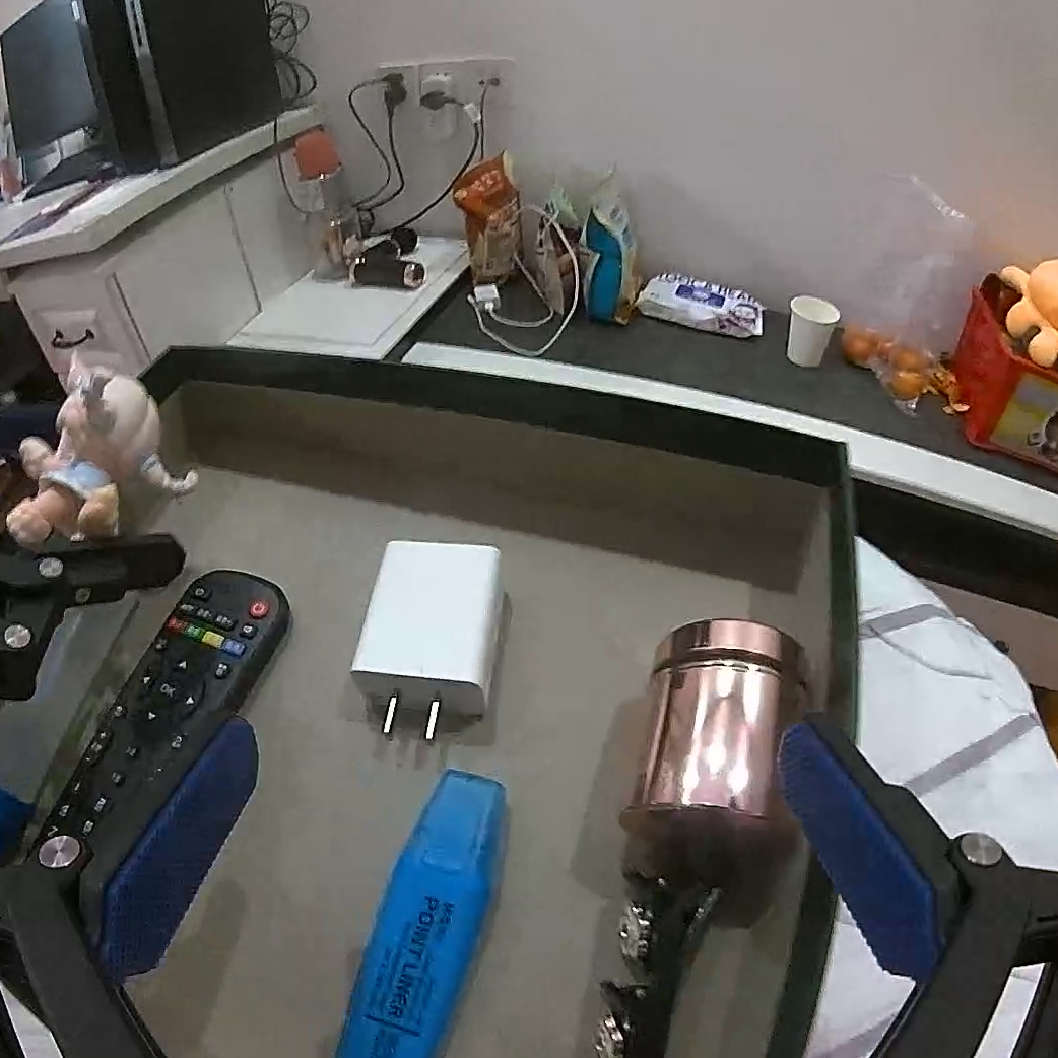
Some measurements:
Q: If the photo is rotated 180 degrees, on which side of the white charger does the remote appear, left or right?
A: right
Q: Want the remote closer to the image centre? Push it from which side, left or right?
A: left
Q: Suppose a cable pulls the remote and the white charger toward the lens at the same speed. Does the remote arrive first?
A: yes
